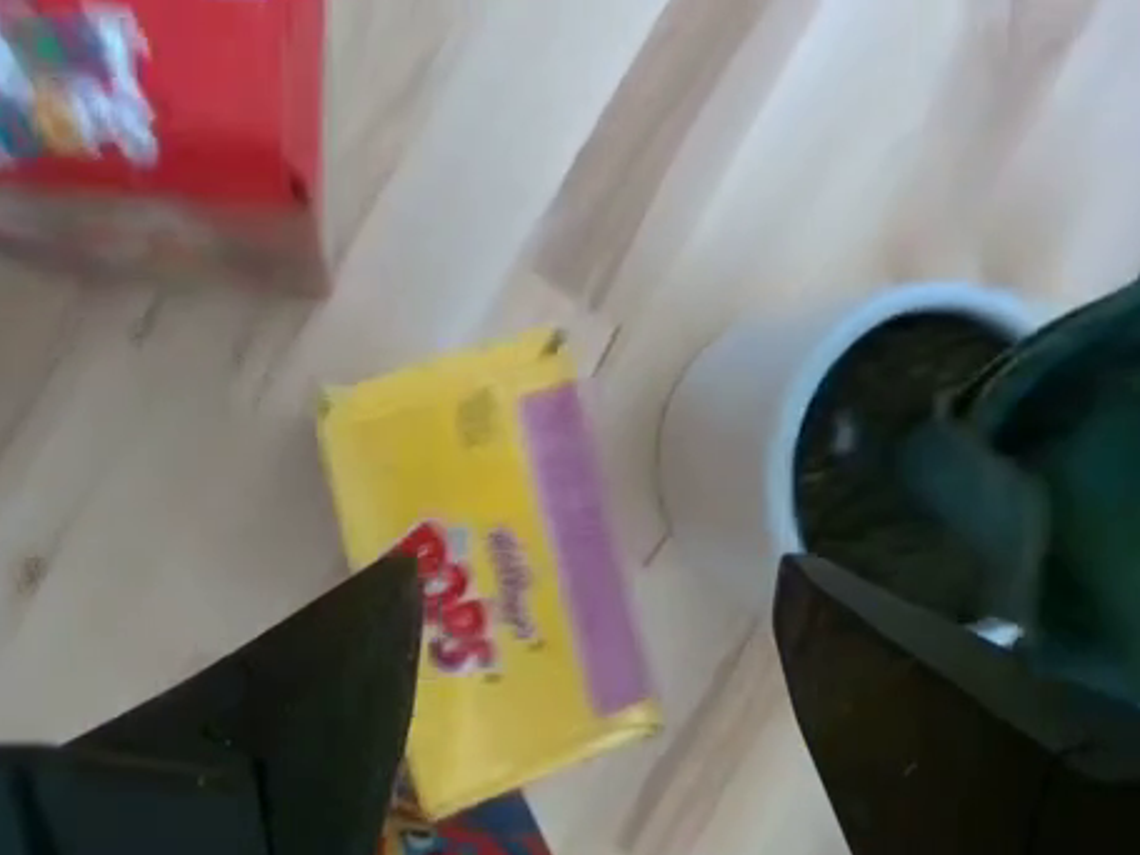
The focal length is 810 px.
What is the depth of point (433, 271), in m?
0.239
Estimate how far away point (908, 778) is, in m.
0.075
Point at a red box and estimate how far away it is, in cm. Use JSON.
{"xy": [86, 131], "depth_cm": 10.6}
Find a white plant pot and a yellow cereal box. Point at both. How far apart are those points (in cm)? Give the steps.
White plant pot: pixel (753, 381), depth ≈ 21.0 cm
Yellow cereal box: pixel (486, 433), depth ≈ 15.3 cm
Offset across the image ≈ 6.8 cm
Depth offset = 21.0 − 15.3 = 5.7 cm
Distance = √(offset across the image² + depth offset²) = √(6.8² + 5.7²) = 8.9 cm
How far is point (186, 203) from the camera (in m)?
0.115
